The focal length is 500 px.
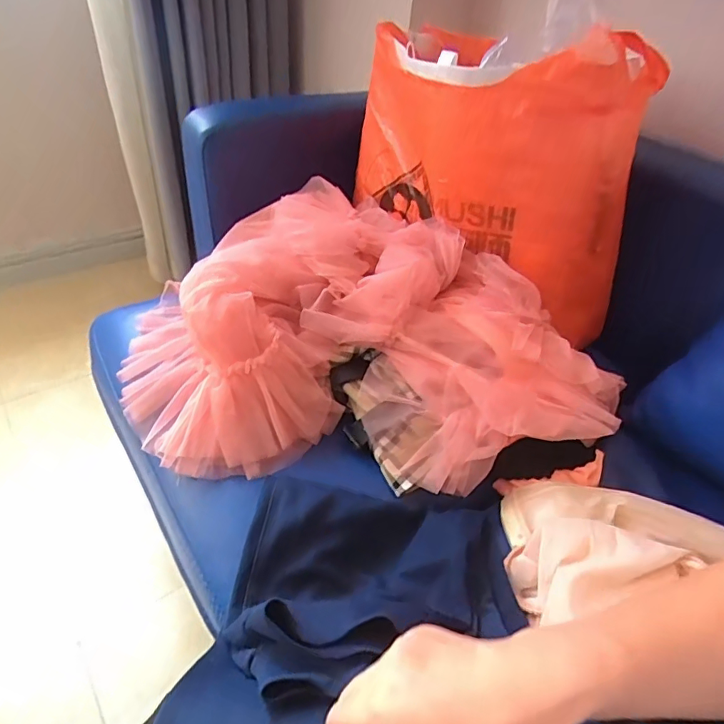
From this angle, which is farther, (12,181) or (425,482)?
(12,181)

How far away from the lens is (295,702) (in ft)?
1.048

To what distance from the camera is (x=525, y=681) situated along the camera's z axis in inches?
10.07

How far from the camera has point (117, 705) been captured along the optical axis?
70.6cm

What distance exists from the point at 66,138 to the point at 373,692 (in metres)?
1.434

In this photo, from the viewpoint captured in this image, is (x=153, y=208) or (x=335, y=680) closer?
(x=335, y=680)

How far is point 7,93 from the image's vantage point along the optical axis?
3.843ft

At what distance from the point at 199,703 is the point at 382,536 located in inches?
8.07

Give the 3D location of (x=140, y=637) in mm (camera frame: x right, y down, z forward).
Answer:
(-329, 410, 749)

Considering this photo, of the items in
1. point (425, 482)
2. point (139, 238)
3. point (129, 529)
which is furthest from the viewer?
point (139, 238)

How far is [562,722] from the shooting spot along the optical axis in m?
0.248

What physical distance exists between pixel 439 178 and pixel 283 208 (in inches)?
7.82

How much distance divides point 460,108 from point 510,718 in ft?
1.721

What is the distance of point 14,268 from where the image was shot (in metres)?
1.417

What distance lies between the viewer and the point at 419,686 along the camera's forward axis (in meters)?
0.259

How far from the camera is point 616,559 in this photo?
0.446m

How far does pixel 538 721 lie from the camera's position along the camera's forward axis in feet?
0.805

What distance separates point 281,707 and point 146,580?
0.567 metres

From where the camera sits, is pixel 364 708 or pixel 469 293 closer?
pixel 364 708

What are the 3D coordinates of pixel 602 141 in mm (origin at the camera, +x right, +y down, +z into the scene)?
(264, -242, 552)

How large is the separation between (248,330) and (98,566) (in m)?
0.565

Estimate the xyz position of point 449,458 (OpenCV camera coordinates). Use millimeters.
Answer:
(90, 99, 517)

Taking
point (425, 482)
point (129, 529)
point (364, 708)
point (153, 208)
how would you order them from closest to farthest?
point (364, 708), point (425, 482), point (129, 529), point (153, 208)
